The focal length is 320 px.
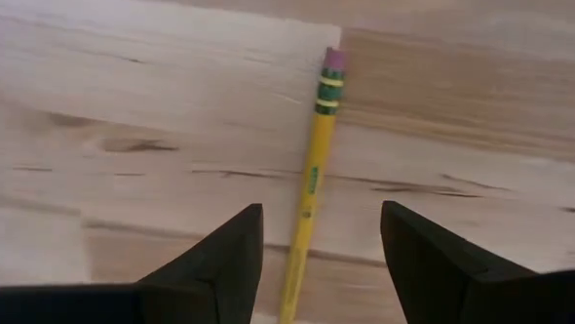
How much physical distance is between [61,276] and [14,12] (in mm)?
128

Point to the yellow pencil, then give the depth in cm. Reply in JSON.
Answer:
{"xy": [312, 175], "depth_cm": 11.4}

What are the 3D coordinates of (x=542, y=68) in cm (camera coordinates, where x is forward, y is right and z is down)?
(9.2, 7.6, -2.8)

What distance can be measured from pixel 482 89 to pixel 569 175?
0.044m

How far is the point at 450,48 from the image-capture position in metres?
0.094

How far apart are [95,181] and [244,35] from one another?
0.090 meters

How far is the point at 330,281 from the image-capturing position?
0.140m

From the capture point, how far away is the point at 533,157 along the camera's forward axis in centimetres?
10.4

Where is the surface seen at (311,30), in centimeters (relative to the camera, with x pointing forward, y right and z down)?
(9.7, 0.7, -4.1)

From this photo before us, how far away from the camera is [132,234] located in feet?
0.477

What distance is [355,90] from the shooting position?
10.3 centimetres

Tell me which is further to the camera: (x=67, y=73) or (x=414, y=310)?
(x=67, y=73)

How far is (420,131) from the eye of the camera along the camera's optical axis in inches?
4.16

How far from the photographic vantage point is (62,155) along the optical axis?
13.2 centimetres

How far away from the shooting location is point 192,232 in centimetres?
14.0

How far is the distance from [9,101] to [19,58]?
0.021 metres

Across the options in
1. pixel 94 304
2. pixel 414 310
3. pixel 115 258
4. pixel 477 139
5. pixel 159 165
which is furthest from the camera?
pixel 115 258

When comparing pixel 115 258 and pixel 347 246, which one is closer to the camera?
pixel 347 246
